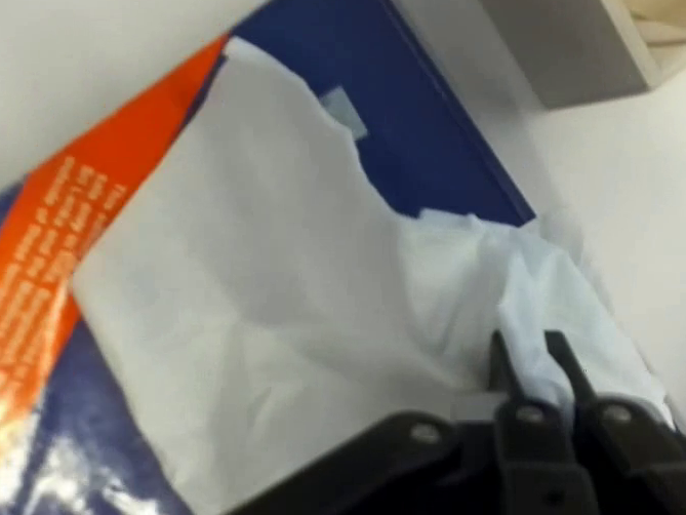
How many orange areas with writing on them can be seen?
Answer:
Just one
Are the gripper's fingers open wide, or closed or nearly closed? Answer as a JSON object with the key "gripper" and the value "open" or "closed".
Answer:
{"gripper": "closed"}
I'm trying to figure out if the white napkin @ <261, 307> or the point at <125, 94> is closer to the camera. Which? Tell me briefly.
Answer:
The white napkin @ <261, 307> is closer to the camera.
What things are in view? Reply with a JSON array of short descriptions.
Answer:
["white tissue or cloth", "dark blue and orange book or packet", "grey box-like object", "black gripper", "white surface"]
